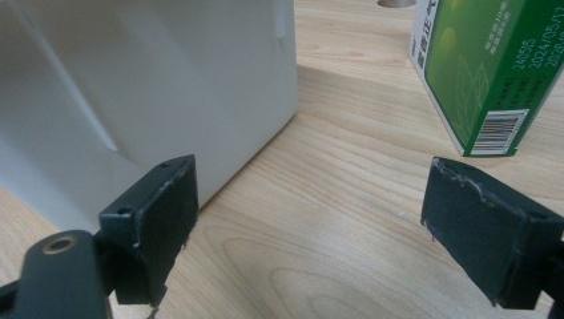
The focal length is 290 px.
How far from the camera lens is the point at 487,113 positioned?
150mm

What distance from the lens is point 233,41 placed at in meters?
0.136

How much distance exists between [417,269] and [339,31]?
0.282 m

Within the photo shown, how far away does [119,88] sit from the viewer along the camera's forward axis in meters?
0.099

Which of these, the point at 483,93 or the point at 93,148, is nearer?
the point at 93,148

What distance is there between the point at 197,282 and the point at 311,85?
0.180 meters

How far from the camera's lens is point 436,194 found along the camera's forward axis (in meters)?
0.086

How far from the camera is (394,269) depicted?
0.423 feet

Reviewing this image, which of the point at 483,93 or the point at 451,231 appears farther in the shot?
the point at 483,93

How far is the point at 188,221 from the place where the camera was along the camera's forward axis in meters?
0.087

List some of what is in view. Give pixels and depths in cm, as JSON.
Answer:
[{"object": "box wall", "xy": [146, 87], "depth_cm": 10.8}, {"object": "carton", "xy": [487, 73], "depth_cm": 14.2}]

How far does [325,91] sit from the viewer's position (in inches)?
9.51

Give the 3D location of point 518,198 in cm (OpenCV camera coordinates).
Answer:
(5.4, 0.9, 6.5)

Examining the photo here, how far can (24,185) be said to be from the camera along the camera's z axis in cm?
9.0

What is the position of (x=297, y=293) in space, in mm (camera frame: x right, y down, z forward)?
(7, 58, 125)

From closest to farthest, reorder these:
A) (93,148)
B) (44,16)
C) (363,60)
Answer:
1. (44,16)
2. (93,148)
3. (363,60)

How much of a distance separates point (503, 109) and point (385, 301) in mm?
114

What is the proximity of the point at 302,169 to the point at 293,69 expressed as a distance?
0.065m
